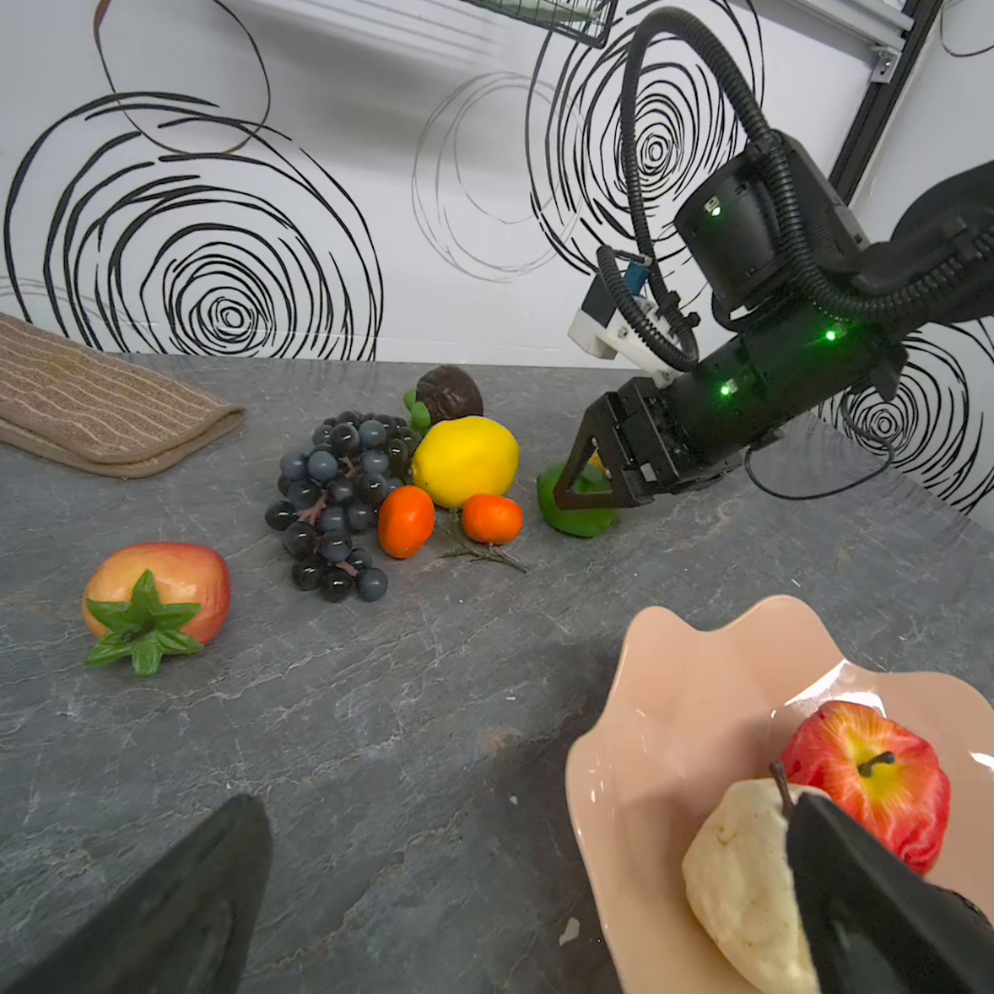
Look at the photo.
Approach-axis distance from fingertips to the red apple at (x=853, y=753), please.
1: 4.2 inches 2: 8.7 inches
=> 1
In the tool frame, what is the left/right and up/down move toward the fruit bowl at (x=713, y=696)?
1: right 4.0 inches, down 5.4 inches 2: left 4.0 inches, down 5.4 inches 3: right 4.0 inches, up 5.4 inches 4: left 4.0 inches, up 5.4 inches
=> 1
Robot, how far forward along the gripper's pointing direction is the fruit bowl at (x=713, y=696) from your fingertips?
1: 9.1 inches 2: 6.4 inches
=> 2
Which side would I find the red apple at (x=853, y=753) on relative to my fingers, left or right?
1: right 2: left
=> 1
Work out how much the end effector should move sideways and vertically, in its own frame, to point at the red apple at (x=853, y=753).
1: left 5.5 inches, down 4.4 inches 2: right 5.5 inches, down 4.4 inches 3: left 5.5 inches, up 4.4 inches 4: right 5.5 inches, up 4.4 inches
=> 2
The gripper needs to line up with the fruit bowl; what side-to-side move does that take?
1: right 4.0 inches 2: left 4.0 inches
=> 1
